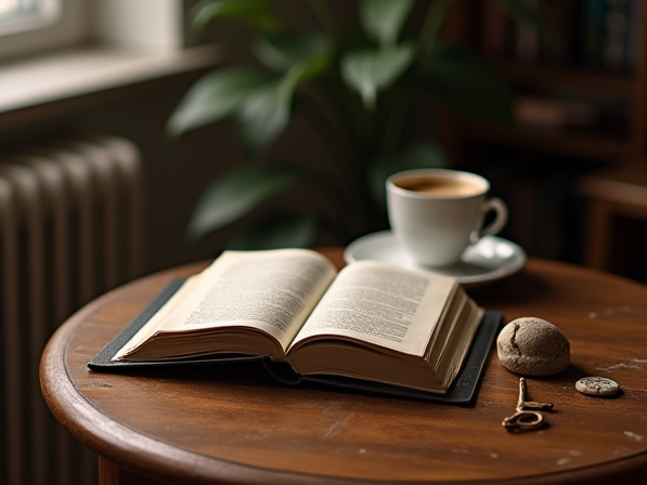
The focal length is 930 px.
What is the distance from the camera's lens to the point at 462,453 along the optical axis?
0.71 meters

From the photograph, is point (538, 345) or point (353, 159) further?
point (353, 159)

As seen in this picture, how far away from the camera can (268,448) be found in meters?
0.72

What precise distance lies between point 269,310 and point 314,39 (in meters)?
0.96

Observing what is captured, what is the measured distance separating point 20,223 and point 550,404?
99cm

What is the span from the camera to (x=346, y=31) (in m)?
2.35

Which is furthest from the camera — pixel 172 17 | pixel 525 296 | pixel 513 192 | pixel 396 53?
pixel 513 192

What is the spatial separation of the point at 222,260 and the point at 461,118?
1.43 m

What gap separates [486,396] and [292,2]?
5.01 ft

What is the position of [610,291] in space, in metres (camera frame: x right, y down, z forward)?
(0.33, 0.06, 1.08)

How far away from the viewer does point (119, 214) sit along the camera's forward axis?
166 cm

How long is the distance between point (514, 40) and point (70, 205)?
4.04 ft

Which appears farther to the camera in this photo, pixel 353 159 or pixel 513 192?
pixel 513 192

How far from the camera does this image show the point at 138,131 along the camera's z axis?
186 centimetres

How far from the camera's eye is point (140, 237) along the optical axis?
5.58 feet

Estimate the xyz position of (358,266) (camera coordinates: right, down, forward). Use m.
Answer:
(0.04, 0.03, 0.98)

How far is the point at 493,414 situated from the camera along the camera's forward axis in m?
0.78

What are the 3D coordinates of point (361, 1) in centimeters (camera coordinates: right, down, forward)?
(10, -61, 235)

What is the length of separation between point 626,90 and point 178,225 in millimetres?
1032

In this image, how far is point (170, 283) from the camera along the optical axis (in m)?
1.05

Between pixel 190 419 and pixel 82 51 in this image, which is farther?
pixel 82 51

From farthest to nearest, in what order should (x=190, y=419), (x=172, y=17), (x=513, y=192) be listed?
1. (x=513, y=192)
2. (x=172, y=17)
3. (x=190, y=419)

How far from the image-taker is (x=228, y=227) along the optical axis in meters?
2.20
